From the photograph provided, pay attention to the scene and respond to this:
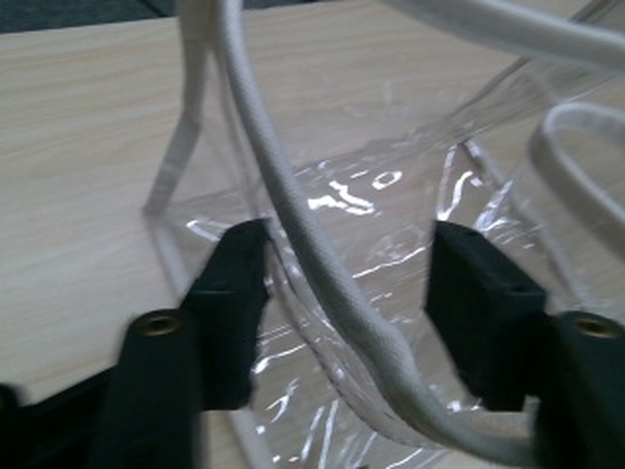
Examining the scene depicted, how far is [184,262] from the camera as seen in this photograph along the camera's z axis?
249 millimetres

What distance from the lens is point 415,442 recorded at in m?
0.238

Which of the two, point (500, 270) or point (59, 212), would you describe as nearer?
point (500, 270)

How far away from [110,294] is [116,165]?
3.29 inches

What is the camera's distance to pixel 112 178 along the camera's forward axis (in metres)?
0.261

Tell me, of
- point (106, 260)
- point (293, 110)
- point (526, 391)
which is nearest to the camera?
point (526, 391)

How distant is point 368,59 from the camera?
354 mm

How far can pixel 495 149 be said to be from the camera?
34.5cm

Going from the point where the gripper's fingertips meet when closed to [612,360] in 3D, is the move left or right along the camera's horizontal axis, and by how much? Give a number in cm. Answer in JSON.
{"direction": "right", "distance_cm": 3.4}

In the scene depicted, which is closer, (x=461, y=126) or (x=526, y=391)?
(x=526, y=391)

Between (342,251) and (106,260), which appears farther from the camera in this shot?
(342,251)

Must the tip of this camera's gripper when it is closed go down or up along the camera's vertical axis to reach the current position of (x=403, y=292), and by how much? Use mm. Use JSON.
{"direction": "down", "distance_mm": 30}

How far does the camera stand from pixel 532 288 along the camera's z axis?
75mm

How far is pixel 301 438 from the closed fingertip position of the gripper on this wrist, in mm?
152

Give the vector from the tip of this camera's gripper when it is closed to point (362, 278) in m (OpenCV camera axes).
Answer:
(0.022, 0.020, 0.158)

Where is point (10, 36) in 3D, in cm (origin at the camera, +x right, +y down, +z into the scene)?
(-20.5, -13.5, 28.6)

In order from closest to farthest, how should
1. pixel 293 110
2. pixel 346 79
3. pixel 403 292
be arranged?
pixel 403 292 → pixel 293 110 → pixel 346 79

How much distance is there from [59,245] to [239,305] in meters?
0.209

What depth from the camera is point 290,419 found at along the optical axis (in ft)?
0.749

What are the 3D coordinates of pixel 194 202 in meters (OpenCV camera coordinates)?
(-0.074, -0.020, 0.266)

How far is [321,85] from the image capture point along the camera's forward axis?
0.330 meters

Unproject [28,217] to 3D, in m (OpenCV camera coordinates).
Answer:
(-0.162, -0.010, 0.240)

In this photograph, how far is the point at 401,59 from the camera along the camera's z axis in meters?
0.363

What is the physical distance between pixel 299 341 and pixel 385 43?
266mm

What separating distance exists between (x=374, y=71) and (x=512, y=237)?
172mm
